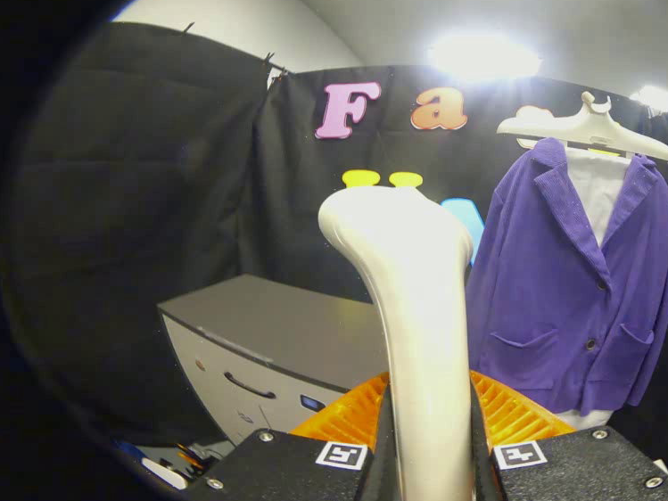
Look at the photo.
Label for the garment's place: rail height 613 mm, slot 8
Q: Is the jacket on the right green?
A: No, it's purple.
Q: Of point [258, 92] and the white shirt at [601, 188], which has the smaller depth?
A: the white shirt at [601, 188]
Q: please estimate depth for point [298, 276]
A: 118.6 cm
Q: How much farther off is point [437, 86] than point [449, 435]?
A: 89.2 cm
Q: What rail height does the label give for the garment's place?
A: The label gives a rail height of 613 mm.
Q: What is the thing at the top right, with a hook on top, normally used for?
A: It is a hanger, used for hanging up clothes.
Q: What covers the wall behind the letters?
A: Black fabric curtains
